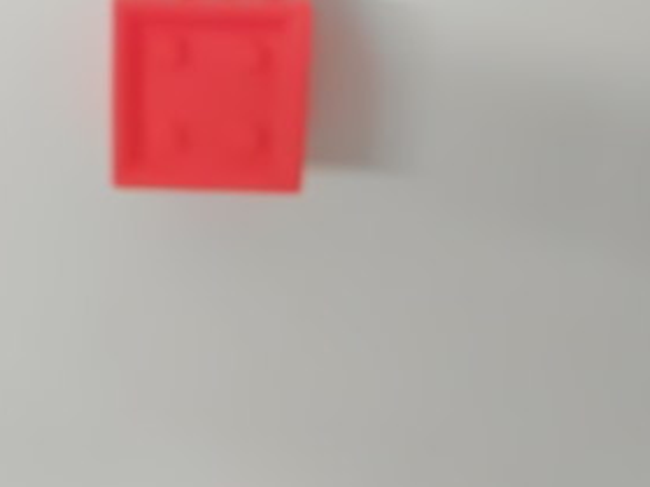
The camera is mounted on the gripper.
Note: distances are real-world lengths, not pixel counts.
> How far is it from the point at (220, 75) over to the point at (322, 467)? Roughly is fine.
157 millimetres.
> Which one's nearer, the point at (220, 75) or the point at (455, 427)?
The point at (220, 75).
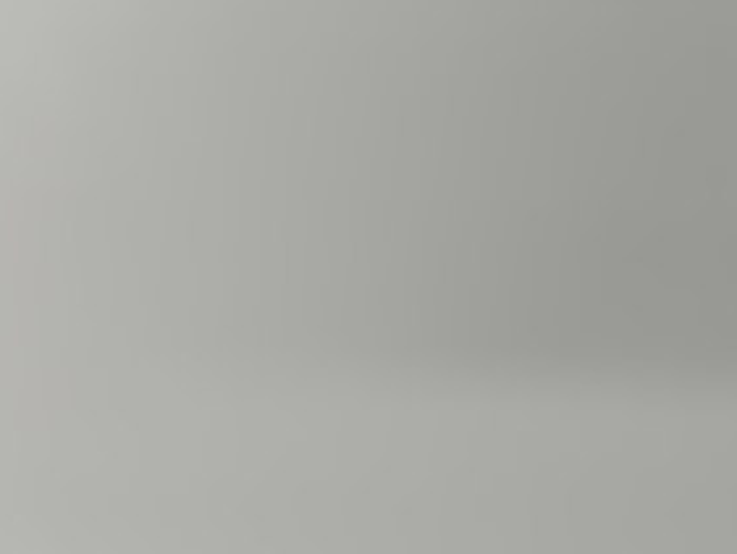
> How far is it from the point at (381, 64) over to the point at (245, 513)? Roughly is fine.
154 millimetres.
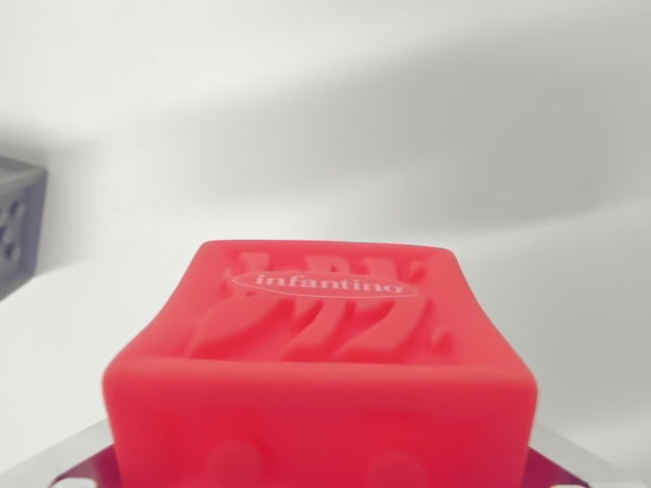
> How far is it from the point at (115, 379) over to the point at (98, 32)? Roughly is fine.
195 millimetres.
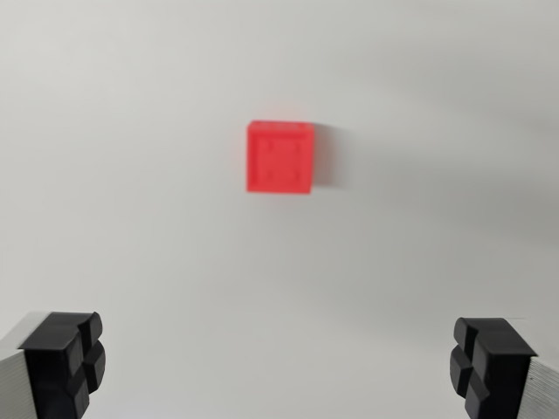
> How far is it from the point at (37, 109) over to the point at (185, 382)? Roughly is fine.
305 millimetres.
